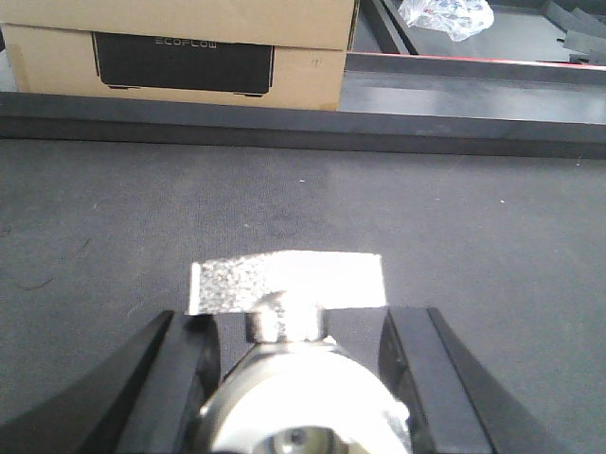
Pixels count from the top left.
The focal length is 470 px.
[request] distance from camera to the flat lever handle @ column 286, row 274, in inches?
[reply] About 4.1 inches.
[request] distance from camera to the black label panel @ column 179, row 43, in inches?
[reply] About 25.9 inches.
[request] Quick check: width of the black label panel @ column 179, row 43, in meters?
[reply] About 0.074 meters, judging by the image.
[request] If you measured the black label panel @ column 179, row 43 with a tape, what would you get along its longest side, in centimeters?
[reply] Roughly 25.0 centimeters.
